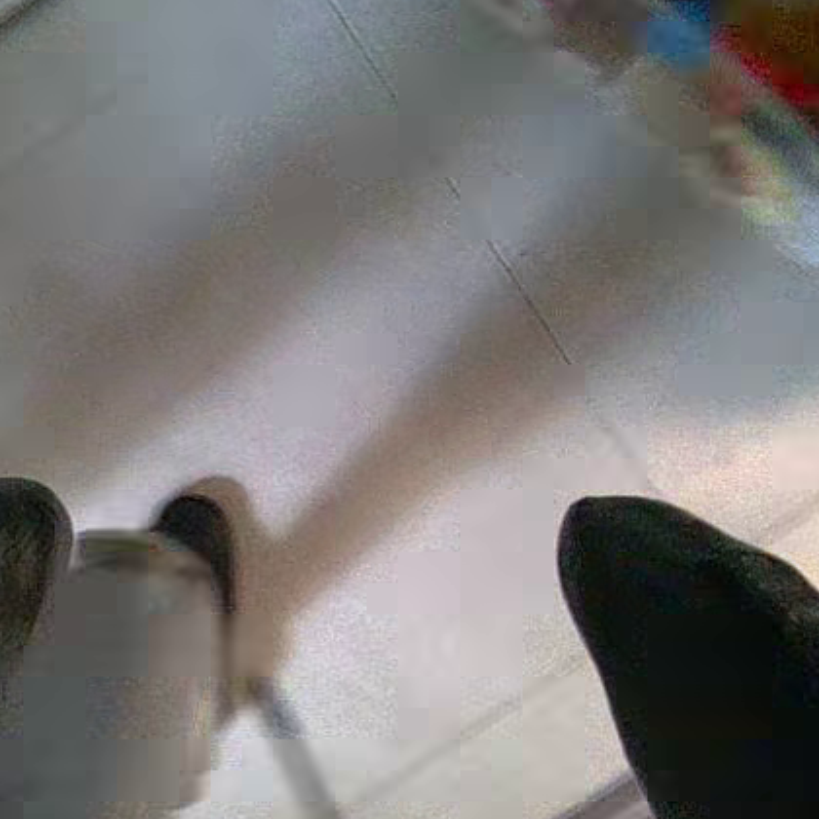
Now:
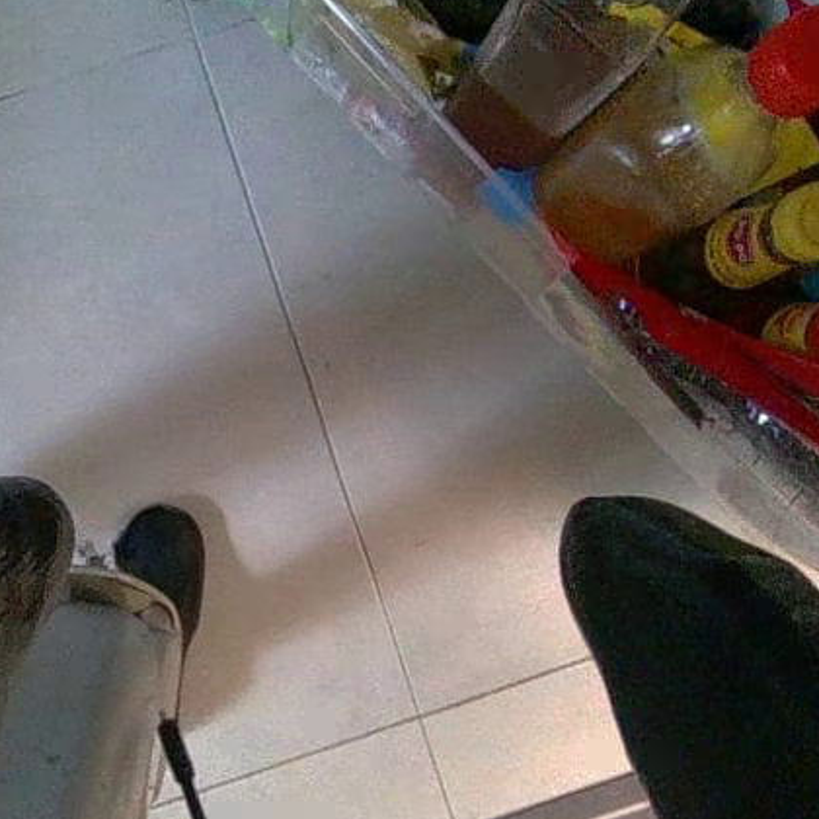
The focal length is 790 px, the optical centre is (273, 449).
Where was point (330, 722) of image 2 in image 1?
hidden
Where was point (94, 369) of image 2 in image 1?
[301, 320]
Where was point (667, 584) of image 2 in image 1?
on the gripper
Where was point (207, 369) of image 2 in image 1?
[413, 290]
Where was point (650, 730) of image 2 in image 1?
on the gripper
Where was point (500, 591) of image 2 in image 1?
[760, 435]
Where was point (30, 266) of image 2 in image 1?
[213, 234]
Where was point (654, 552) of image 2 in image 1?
on the gripper
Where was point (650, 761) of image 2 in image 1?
on the gripper
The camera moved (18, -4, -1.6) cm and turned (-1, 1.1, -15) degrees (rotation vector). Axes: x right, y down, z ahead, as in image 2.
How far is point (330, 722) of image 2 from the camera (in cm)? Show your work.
In image 1: hidden, so can't triangulate
Depth ≈ 66.0 cm
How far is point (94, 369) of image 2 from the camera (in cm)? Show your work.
In image 1: (301, 320)
Lens distortion: small
With the camera's turn undone = (301, 320) rotated by (1, -1.1, 15) degrees = (320, 316)
Shift in x = 320 − 94 = 226 px
Pixels from centre = 320 − 273 = 47 px
Depth = (focal length × move right − pixels from centre × move ahead) / shift = (790 × 18 − 47 × (-1.6)) / 226 = (14220 − (-75.2)) / 226 = 14295.2 / 226 = 63.3 cm
